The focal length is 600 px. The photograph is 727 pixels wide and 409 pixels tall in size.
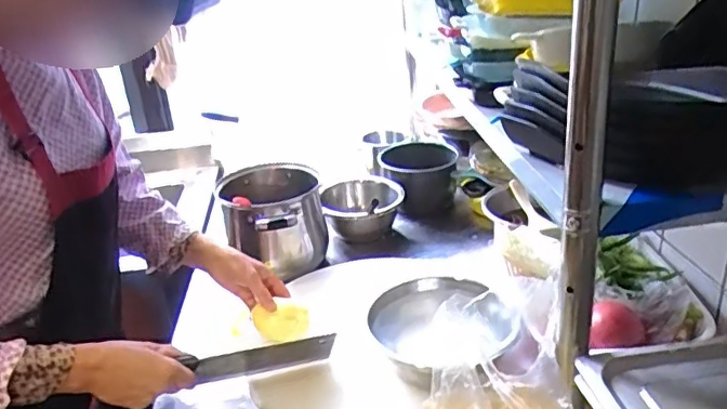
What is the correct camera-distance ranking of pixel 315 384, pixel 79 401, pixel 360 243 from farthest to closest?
pixel 360 243 → pixel 315 384 → pixel 79 401

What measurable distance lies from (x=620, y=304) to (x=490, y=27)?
1.450 ft

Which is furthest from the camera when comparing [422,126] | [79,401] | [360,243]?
[422,126]

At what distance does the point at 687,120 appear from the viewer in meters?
0.600

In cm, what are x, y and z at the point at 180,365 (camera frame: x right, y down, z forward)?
(-21.8, 19.1, 71.8)

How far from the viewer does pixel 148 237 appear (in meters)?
0.902

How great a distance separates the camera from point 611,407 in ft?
1.991

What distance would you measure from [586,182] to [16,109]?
2.002 feet

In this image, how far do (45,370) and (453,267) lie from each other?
78.3cm

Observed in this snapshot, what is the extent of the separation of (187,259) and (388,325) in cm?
32.6

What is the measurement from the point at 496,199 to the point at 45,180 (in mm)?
809

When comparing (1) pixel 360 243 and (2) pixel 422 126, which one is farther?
(2) pixel 422 126

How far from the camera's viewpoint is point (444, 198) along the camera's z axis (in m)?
1.361

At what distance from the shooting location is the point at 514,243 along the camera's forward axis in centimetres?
98.5

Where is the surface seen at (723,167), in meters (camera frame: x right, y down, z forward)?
(0.362, -0.038, 0.608)

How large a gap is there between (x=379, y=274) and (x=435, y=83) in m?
0.712

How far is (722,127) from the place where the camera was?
60.0cm

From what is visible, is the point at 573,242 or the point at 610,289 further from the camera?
the point at 610,289

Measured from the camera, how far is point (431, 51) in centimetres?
151.1

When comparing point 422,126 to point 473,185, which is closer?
point 473,185

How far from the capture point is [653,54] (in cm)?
68.3

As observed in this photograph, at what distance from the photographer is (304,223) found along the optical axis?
1100mm

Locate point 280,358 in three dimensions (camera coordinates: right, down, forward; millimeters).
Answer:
(-110, 205, 804)
